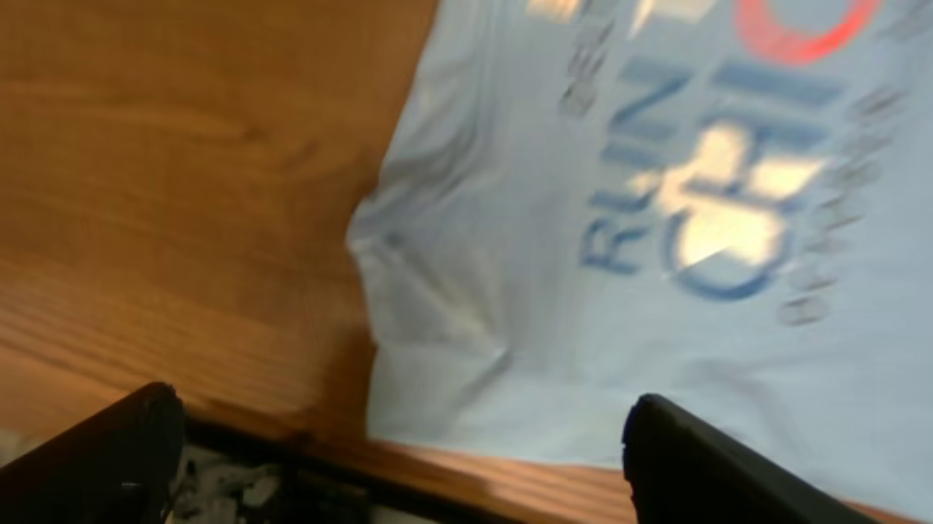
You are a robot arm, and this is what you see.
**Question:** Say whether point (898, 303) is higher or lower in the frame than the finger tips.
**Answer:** Point (898, 303) is higher in the frame.

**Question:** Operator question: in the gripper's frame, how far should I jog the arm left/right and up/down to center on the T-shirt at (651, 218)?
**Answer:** You'd move 13.2 centimeters to the right and 5.7 centimeters down.

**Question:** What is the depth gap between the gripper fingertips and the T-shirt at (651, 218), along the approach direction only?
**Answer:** Around 19.6 centimeters forward.

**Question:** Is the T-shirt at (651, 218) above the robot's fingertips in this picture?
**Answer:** Yes.

